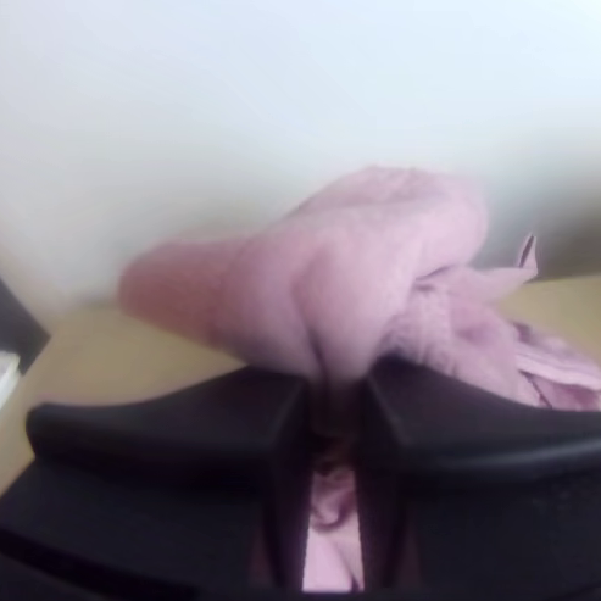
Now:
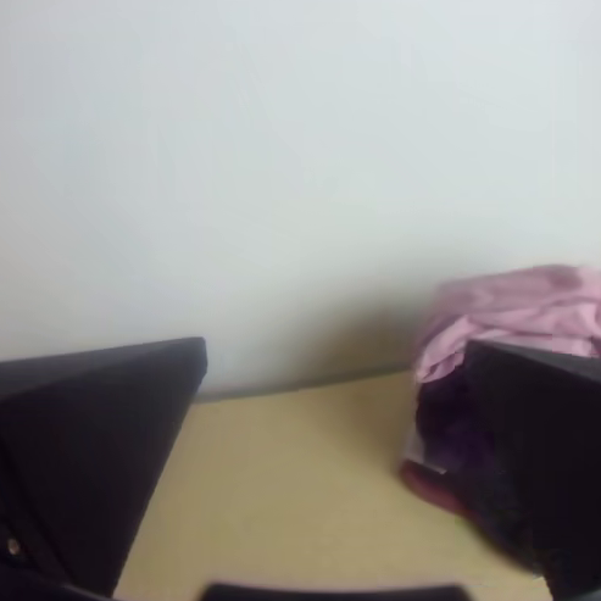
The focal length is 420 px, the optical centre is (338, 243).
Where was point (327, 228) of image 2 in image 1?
[578, 26]
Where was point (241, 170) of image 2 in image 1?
out of view
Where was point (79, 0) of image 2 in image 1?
out of view
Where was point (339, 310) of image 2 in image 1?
[581, 159]
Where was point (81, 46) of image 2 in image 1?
out of view
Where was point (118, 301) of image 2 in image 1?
[235, 149]
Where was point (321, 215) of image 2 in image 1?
[569, 4]
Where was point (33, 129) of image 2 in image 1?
out of view
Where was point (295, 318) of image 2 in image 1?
[515, 169]
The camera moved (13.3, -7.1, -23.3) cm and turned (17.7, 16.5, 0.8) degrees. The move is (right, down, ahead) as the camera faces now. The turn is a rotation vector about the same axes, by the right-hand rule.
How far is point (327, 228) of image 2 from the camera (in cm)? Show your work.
In image 1: (578, 26)
Lens distortion: too large to triangulate
Estimated depth ≈ 63.1 cm
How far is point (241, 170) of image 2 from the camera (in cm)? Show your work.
In image 1: out of view, so can't triangulate
Estimated depth ≈ 59.8 cm
